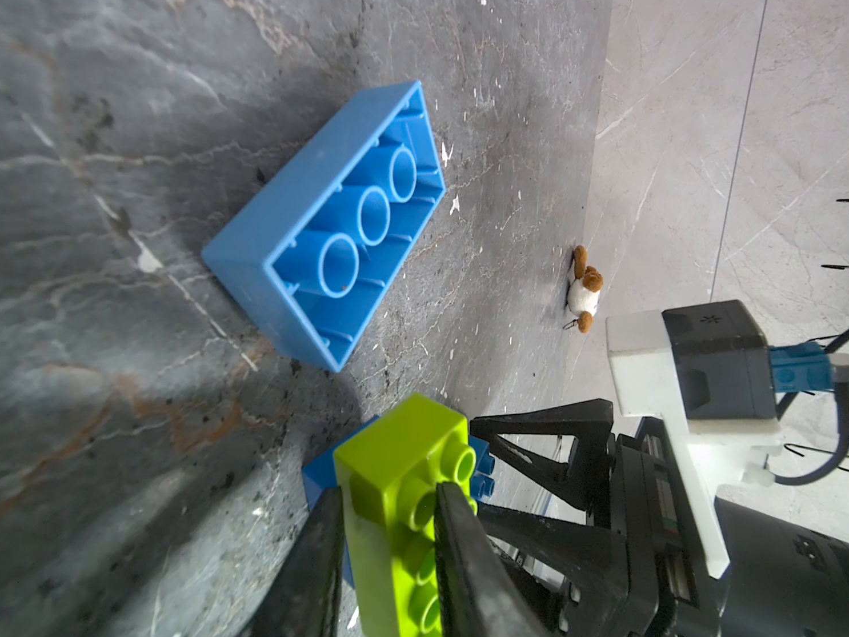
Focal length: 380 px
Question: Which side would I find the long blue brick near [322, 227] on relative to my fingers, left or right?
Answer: left

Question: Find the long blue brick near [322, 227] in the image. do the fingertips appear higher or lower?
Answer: lower

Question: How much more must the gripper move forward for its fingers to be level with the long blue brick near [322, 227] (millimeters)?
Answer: about 18 millimeters

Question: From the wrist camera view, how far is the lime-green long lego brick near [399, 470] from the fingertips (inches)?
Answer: about 0.6 inches

